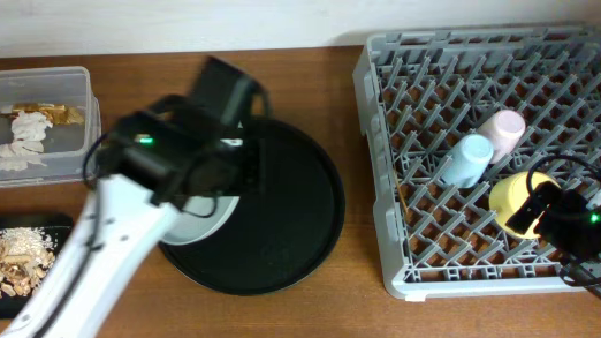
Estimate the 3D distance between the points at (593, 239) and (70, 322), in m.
0.51
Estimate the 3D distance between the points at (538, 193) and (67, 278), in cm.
52.7
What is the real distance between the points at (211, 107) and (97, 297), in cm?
19.1
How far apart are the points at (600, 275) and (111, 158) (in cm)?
53.6
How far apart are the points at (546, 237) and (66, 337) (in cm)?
51.0
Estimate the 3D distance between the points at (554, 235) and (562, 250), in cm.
1.8
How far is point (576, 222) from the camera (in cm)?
56.8
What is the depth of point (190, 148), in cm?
41.7
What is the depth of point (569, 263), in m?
0.59
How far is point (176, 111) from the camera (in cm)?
47.8
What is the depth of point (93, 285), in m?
0.40
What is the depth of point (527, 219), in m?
0.61
